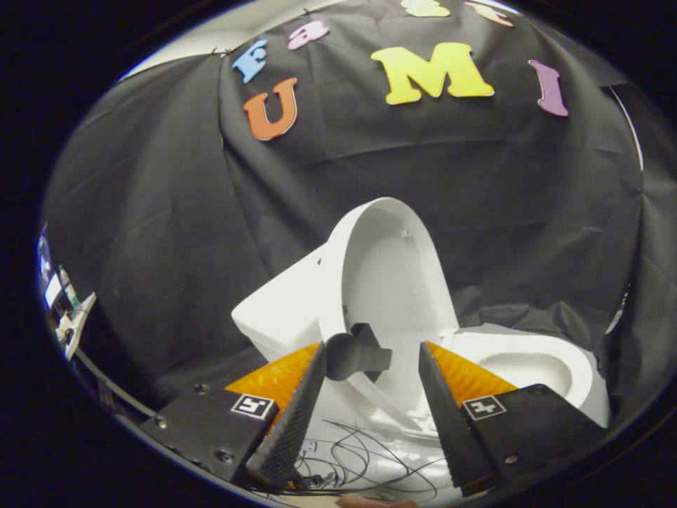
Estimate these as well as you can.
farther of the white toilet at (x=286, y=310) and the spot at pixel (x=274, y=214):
spot at pixel (x=274, y=214)
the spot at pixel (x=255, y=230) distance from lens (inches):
44.1
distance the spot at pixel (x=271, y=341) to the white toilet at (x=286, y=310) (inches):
1.7
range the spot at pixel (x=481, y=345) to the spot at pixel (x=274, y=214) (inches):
41.2
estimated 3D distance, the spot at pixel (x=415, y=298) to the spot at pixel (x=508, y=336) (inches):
10.3
